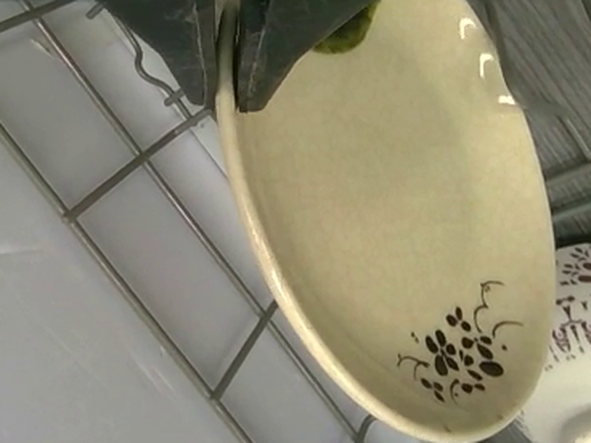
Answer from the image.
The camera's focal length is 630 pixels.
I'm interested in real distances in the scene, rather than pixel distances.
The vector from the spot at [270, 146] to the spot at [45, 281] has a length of 13 centimetres.
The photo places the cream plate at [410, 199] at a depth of 20 centimetres.
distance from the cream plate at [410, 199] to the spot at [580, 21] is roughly 10 centimetres
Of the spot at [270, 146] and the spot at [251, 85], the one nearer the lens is the spot at [251, 85].
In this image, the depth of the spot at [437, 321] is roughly 19 centimetres.
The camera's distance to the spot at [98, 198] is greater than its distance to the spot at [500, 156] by 4 centimetres.
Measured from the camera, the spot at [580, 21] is 23 centimetres away.
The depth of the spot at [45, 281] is 24 centimetres.
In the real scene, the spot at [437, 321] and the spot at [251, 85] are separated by 10 centimetres, point to point.
